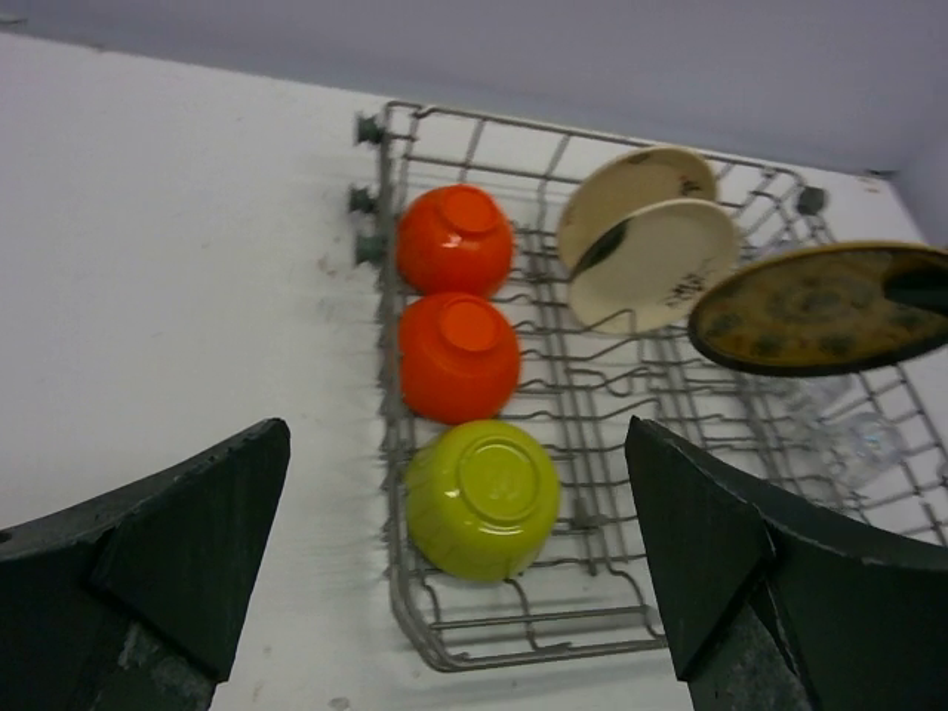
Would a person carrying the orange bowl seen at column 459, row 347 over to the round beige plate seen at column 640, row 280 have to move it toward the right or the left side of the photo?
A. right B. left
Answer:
A
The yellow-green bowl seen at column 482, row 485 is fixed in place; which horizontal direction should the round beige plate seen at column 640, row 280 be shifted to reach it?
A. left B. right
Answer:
A
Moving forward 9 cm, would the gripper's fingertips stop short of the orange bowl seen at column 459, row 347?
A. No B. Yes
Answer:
B
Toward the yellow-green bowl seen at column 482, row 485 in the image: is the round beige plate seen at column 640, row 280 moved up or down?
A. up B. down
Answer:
B
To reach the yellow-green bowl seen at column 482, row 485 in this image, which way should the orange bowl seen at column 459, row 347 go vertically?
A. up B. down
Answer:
B
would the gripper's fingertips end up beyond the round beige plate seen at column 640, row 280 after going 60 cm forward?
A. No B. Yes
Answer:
B
